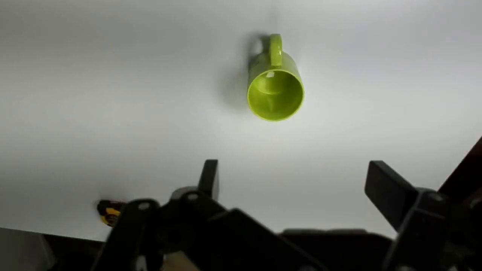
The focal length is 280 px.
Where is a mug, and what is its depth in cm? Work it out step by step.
Pixel: (274, 96)
Edge pixels: (263, 36), (280, 120)
Size in the image = √((280 − 263)² + (120 − 36)²) = 86 px
Physical size ≈ 14.3 cm
Distance = focal length × physical size / size in the image = 280 × 14.3 / 86 = 46.6 cm
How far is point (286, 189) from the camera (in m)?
0.65
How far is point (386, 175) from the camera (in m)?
0.14
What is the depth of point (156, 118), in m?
0.55
